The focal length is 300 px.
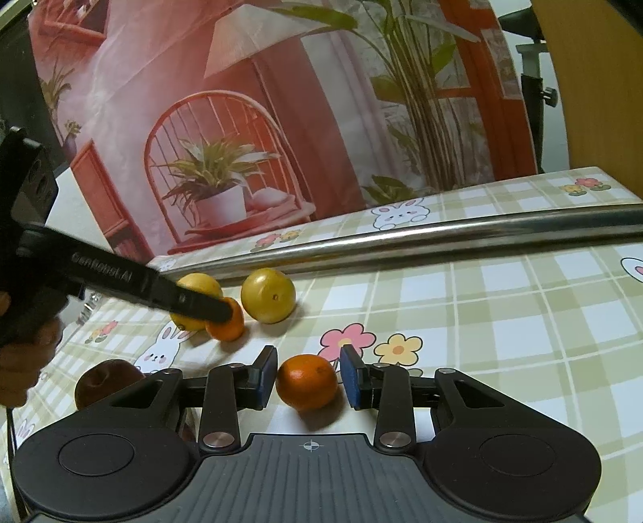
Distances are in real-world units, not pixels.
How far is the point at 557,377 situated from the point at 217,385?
162mm

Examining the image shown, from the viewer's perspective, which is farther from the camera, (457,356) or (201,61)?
(201,61)

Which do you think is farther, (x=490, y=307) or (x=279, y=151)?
(x=279, y=151)

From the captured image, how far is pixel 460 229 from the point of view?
0.22 metres

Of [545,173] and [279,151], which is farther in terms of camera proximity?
[279,151]

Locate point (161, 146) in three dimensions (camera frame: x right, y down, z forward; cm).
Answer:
(-37.4, -34.0, 64.4)

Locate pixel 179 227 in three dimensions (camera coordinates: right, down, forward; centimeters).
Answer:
(-36.4, -15.0, 78.1)

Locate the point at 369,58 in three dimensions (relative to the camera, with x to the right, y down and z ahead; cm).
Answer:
(11.5, -41.7, 44.4)

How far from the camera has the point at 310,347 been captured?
219 millimetres

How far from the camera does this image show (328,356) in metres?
0.20

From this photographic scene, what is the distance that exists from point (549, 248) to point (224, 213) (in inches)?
27.18

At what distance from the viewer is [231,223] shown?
73.5 cm

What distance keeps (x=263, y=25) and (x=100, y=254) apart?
578mm

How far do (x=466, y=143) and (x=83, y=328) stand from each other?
0.85 m

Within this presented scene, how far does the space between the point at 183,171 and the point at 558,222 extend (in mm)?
755

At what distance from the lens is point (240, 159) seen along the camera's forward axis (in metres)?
0.63

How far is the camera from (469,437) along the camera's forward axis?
5.2cm

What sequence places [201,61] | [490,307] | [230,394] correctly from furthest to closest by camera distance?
[201,61]
[490,307]
[230,394]

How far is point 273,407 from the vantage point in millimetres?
183

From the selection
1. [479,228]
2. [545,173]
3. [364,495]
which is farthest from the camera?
[545,173]

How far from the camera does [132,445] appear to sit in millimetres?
48

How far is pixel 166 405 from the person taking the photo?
0.220ft

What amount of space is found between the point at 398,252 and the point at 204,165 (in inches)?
22.78
